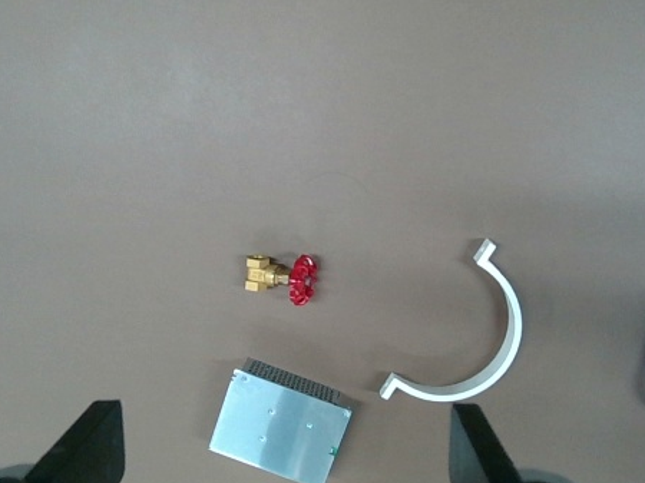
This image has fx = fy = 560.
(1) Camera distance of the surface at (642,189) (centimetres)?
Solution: 55.6
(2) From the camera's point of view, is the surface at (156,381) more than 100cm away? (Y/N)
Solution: N
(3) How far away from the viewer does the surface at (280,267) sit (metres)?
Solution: 0.595
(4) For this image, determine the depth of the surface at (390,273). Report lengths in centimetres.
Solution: 59.0
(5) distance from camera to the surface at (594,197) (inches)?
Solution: 22.1
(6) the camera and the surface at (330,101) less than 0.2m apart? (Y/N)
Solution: N
